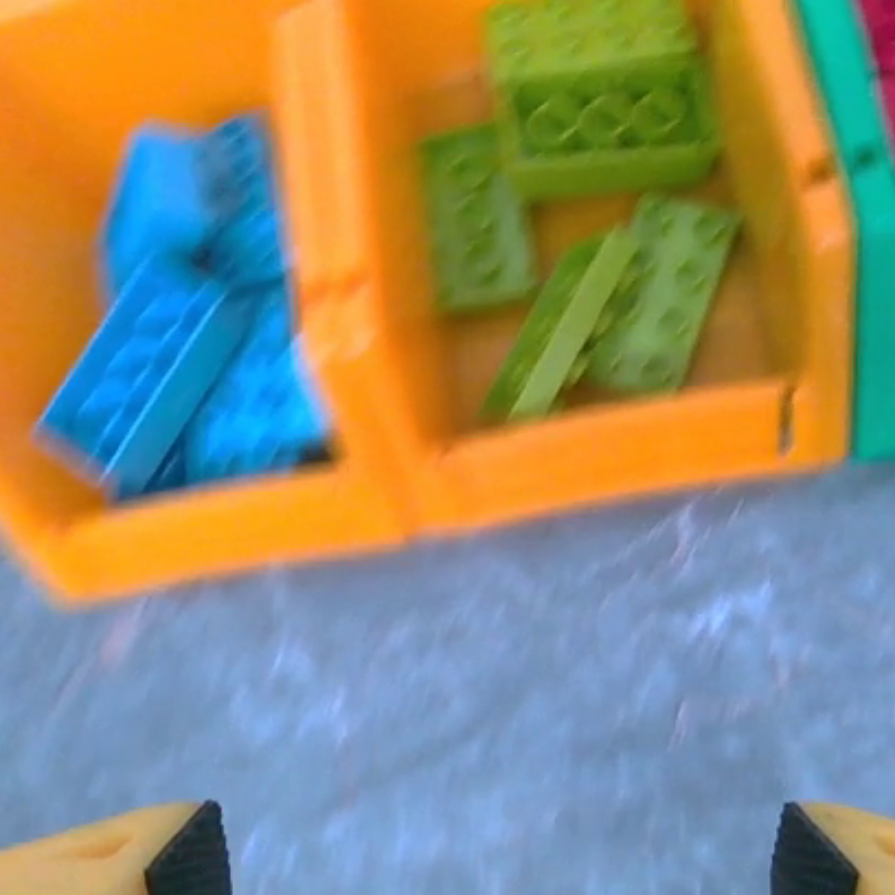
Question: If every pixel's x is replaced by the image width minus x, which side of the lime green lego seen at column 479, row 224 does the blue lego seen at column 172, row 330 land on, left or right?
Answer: right

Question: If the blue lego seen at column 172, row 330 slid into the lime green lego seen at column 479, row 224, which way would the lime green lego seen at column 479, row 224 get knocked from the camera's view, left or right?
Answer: right

